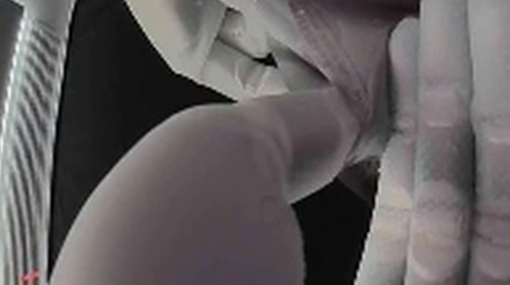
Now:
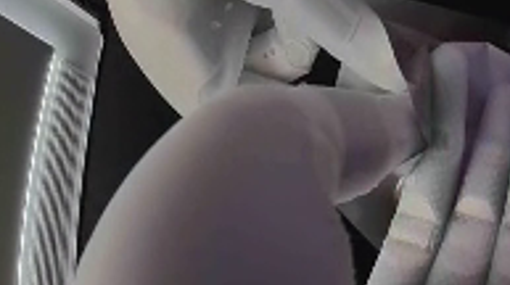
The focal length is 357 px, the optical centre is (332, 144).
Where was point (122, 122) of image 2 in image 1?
[95, 84]
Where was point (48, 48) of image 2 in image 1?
[19, 8]
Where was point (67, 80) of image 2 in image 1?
[38, 40]
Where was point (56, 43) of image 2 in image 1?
[27, 3]
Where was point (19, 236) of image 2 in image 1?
out of view
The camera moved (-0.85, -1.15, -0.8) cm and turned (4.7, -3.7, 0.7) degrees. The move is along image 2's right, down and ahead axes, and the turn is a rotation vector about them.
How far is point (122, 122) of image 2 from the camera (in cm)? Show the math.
Same point in image 1: (95, 84)
Lens distortion: too large to triangulate
Depth: about 111.6 cm
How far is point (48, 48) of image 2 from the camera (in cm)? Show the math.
Same point in image 1: (19, 8)
Lens distortion: too large to triangulate
Depth: about 113.1 cm
